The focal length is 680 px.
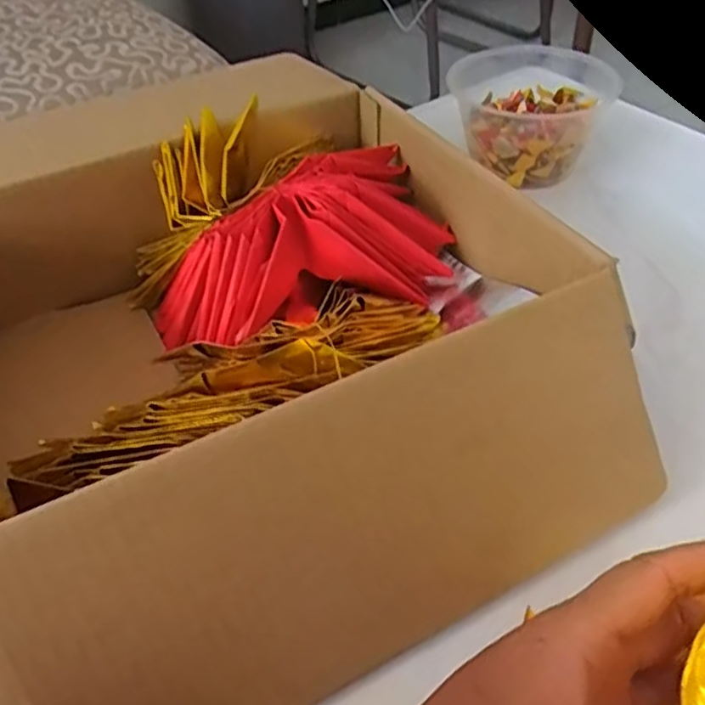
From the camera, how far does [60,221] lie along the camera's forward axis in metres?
0.456

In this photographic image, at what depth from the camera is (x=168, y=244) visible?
0.459m

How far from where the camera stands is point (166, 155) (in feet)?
1.490

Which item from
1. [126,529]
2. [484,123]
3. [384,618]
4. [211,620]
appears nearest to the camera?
[126,529]

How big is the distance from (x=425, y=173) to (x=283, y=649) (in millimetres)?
328

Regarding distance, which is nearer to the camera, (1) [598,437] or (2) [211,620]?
(2) [211,620]

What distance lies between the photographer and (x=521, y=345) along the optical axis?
330 millimetres

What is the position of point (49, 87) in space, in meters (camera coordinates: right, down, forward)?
(-0.392, -0.344, 0.885)

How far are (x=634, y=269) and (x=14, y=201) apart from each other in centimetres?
43.4

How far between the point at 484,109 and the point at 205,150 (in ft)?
0.930

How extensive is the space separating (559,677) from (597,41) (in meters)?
1.366

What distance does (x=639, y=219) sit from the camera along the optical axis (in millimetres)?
550

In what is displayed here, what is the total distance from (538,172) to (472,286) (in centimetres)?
19.1

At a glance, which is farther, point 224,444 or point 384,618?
point 384,618

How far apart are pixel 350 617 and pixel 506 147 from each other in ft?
1.370

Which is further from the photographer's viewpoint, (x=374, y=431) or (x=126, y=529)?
(x=374, y=431)

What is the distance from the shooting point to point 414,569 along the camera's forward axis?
0.322 m

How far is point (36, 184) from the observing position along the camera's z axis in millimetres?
428

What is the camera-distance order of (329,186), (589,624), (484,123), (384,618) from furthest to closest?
(484,123) → (329,186) → (384,618) → (589,624)

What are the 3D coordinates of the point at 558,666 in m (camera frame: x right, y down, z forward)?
(0.061, 0.093, 0.202)

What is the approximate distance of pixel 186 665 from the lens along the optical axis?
285 mm

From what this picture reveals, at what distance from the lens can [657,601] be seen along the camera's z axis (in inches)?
8.51

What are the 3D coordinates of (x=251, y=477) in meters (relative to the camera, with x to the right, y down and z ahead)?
(-0.042, 0.052, 0.285)
